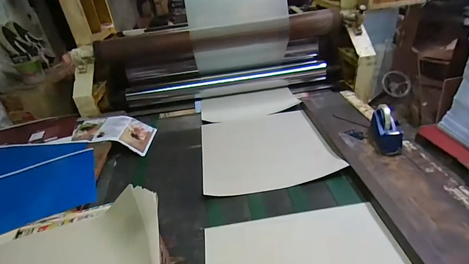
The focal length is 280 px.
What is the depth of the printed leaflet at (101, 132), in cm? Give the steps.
Endpoints: (50, 141), (145, 155)
True size ≈ 38.6 cm
Apparent size = √((145 − 50)² + (155 − 141)²) = 96 px
Distance = focal length × true size ÷ apparent size = 280 × 38.6 ÷ 96 = 112.6 cm
